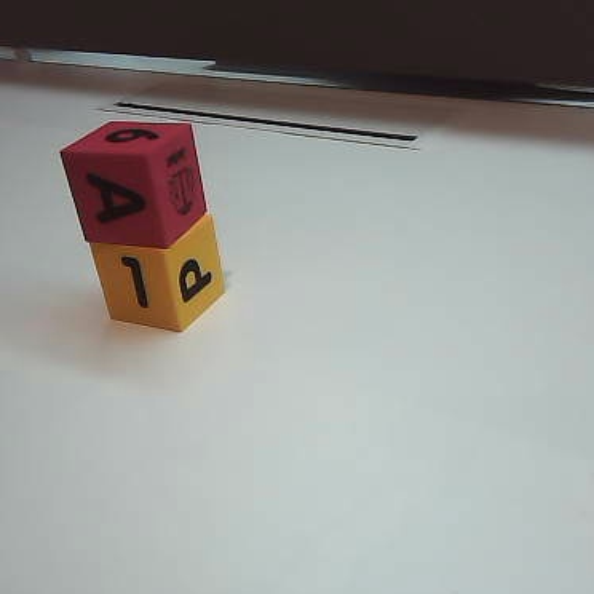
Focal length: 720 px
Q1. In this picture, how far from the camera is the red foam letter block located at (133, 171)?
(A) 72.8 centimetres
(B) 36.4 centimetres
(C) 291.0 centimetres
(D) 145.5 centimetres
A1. (B)

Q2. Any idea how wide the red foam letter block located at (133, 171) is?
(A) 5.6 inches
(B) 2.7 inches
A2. (B)

